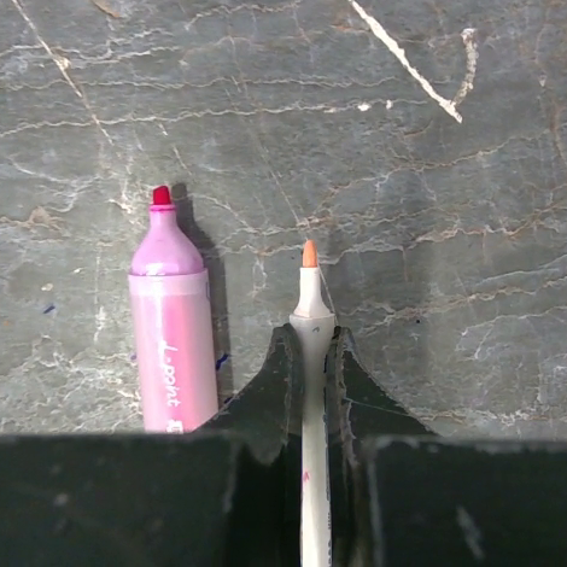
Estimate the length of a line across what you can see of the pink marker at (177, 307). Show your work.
True span: about 2.3 cm
Endpoints: (132, 312), (210, 305)
Span in the image = sqrt((210 - 132)^2 + (312 - 305)^2) = 78 px
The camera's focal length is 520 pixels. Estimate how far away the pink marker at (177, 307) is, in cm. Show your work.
Distance from the camera = focal length * true span / span in the image = 520 * 2.3 / 78 = 15.3 cm
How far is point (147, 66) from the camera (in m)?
0.150
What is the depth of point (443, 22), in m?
0.144
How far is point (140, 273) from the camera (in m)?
0.150
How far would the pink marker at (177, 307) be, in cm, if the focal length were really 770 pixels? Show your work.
Distance from the camera = focal length * true span / span in the image = 770 * 2.3 / 78 = 22.7 cm
